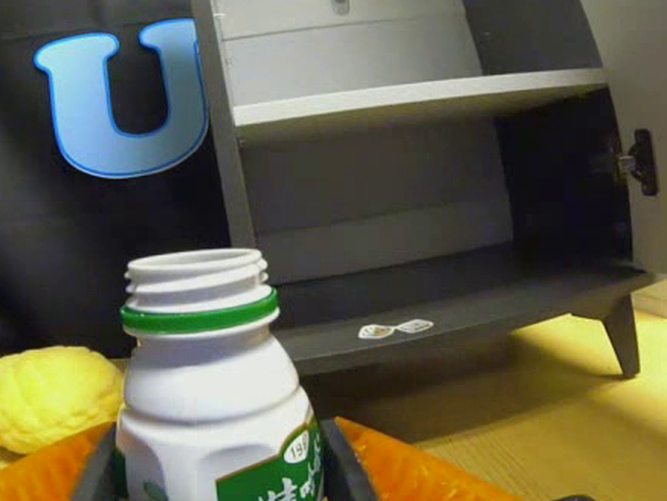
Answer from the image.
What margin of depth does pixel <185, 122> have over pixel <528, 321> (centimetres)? 35.8
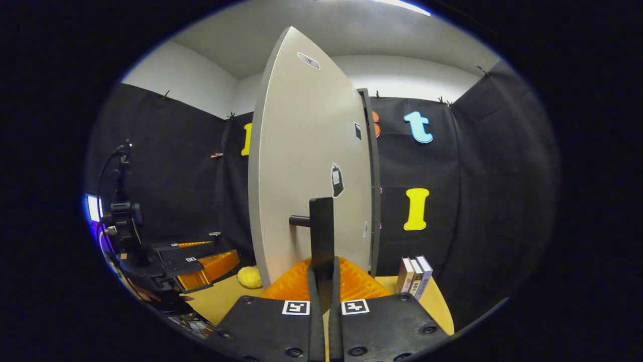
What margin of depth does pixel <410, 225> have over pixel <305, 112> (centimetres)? 71.3
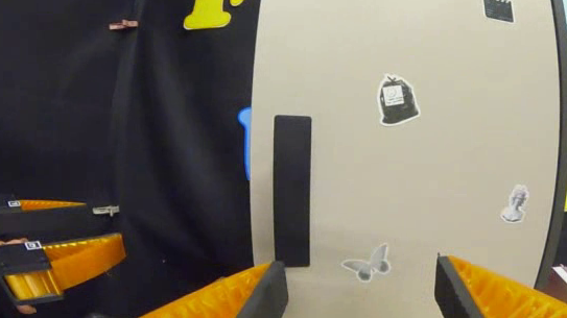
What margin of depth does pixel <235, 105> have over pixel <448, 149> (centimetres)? 60.4
